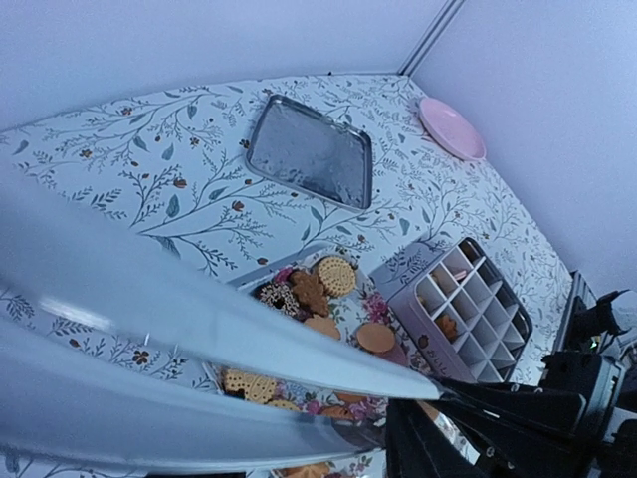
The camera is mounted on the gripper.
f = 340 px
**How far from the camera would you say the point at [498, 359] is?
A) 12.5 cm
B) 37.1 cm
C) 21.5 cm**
B

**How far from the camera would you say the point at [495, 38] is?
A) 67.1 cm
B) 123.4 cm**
A

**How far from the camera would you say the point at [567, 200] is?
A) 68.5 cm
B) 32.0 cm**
A

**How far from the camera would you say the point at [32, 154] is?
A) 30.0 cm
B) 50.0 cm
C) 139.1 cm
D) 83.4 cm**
A

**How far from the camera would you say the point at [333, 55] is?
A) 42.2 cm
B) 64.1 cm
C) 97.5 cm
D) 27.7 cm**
B

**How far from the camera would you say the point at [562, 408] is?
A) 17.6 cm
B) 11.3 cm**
B

